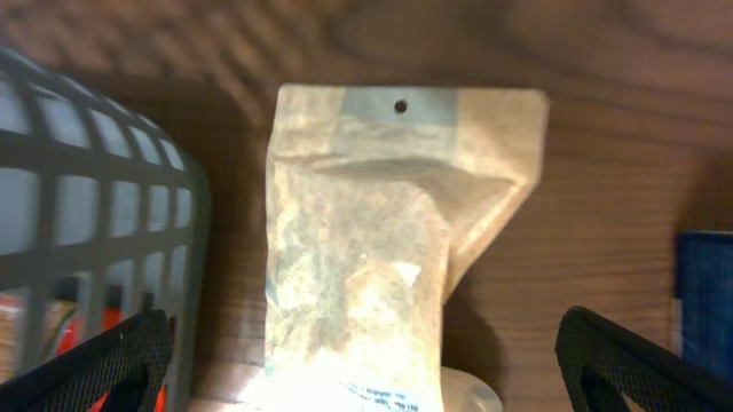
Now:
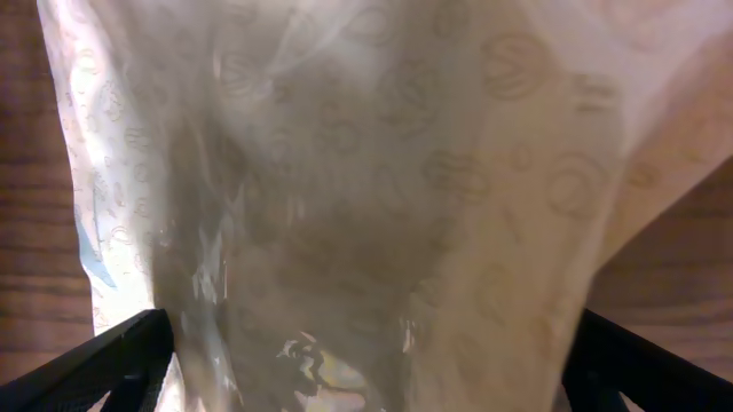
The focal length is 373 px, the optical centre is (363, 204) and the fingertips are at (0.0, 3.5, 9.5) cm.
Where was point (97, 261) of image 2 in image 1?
[274, 290]
